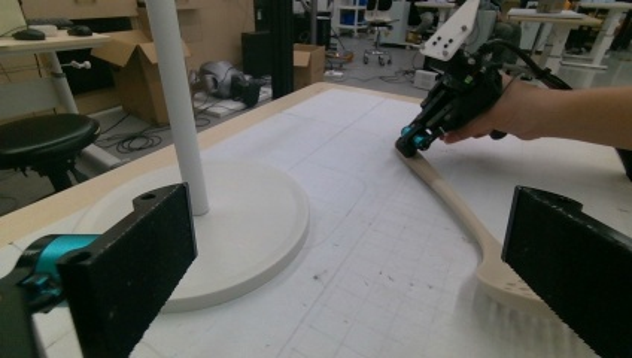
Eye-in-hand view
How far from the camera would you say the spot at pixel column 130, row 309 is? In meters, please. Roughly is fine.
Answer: It's 0.06 meters away.
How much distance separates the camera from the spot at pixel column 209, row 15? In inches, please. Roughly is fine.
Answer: 111 inches, roughly.
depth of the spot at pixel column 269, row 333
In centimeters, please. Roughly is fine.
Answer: It's about 21 centimeters away.
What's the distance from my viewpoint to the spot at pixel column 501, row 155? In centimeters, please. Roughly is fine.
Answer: Somewhere near 46 centimeters.
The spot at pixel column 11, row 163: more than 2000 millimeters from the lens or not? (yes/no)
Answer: no
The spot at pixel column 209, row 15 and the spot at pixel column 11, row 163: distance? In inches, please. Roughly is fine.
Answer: approx 95 inches
